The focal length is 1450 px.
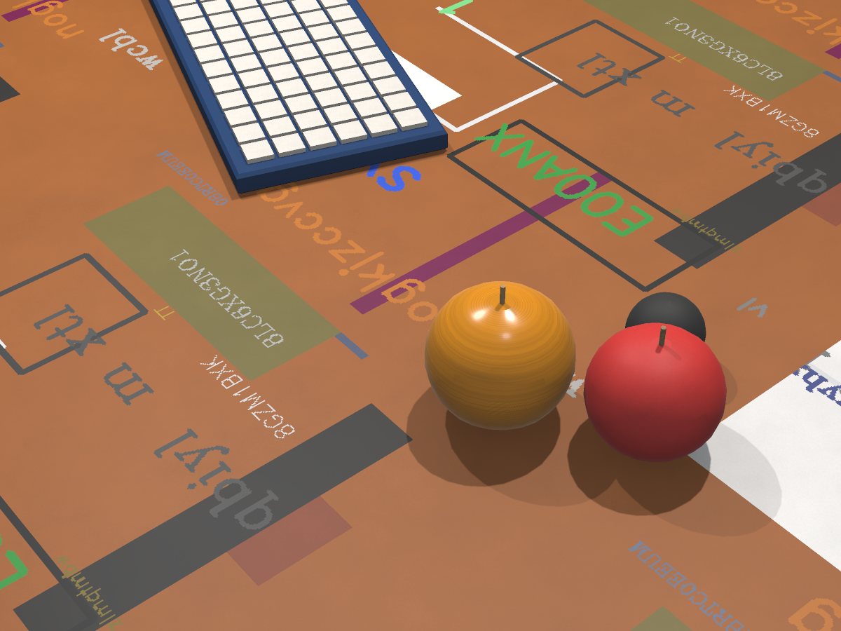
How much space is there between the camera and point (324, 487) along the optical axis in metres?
0.67

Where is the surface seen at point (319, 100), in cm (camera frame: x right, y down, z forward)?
(-6.2, -13.1, 88.4)

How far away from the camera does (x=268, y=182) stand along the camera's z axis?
841 millimetres

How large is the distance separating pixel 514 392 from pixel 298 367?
5.03 inches

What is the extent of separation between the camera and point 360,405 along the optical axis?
71.0 centimetres

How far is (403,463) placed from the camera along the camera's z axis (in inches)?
26.83

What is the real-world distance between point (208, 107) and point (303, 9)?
0.12 meters

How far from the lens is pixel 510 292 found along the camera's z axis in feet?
2.21

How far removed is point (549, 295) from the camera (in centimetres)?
77.2

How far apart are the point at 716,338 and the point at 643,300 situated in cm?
5.5

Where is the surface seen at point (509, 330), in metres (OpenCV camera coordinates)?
(0.040, 0.007, 0.656)

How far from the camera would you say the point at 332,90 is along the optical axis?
89.2 cm

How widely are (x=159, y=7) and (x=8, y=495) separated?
16.70 inches

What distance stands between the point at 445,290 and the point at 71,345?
197 mm

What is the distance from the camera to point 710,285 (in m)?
0.78

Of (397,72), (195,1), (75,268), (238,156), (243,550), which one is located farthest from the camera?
(195,1)

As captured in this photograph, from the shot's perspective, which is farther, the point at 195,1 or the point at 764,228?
the point at 195,1

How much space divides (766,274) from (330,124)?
0.27 metres

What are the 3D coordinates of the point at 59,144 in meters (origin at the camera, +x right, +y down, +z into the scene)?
(-0.219, -0.104, 0.880)

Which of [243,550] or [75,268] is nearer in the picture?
[243,550]

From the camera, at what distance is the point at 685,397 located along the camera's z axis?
0.64 metres

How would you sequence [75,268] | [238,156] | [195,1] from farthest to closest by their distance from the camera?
1. [195,1]
2. [238,156]
3. [75,268]
